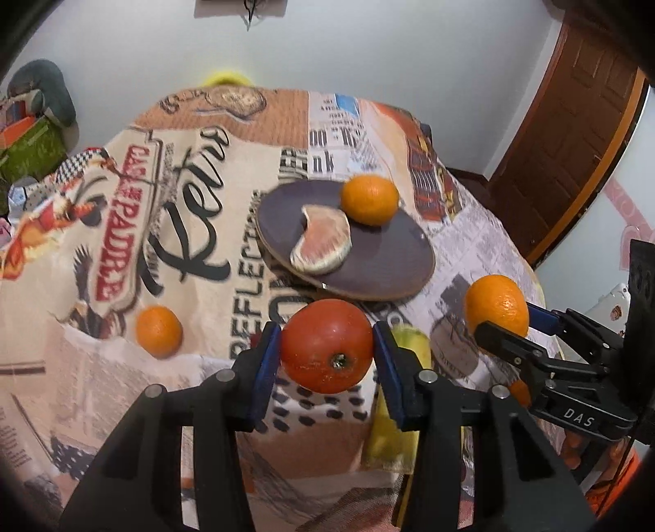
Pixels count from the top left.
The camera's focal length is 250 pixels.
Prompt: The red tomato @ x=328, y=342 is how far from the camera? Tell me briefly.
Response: About 105 mm from the camera.

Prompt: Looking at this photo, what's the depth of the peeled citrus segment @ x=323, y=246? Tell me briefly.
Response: Approximately 208 mm.

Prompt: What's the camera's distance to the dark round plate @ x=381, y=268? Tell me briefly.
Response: 247 mm, roughly.

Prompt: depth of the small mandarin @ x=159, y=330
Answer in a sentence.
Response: It's about 142 mm away.

